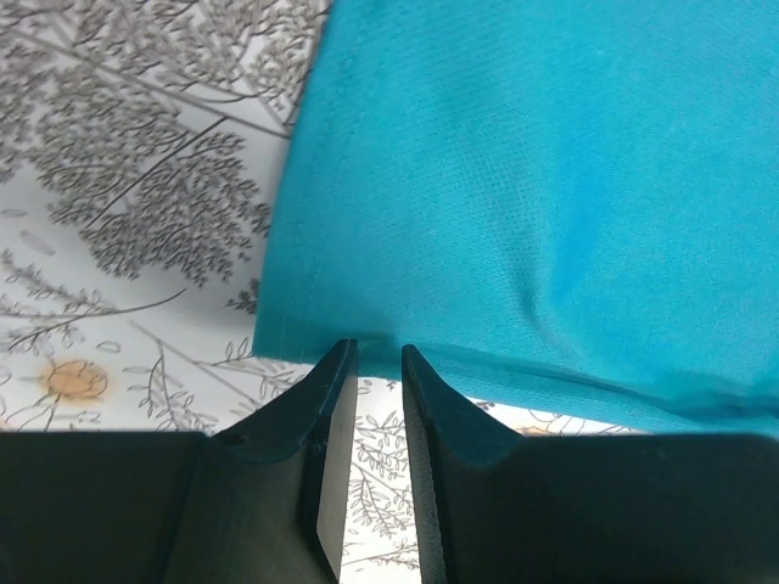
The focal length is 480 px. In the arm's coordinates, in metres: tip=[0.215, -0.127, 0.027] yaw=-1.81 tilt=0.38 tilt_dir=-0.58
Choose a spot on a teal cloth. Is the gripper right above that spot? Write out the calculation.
Teal cloth: pixel (531, 187)
Spot straight below the gripper: (371, 334)
Offset right in the image ≈ 0.047 m
Offset up in the image ≈ 0.049 m
Image right, in the arm's axes = (cos(yaw), sin(yaw)) = (cos(-1.81), sin(-1.81)) = (-0.237, -0.972)
Image up, in the arm's axes = (-sin(yaw), cos(yaw)) = (0.972, -0.237)
Move = offset right × image right + offset up × image up = 0.047 × (-0.237, -0.972) + 0.049 × (0.972, -0.237) = (0.036, -0.057) m
Target = tip + move = (0.215, -0.127) + (0.036, -0.057) = (0.251, -0.184) m
Length of the move = √(0.036² + (-0.057)²) = 0.067 m
Lined up (within 0.02 m)? 0.067 ≥ 0.02, so no
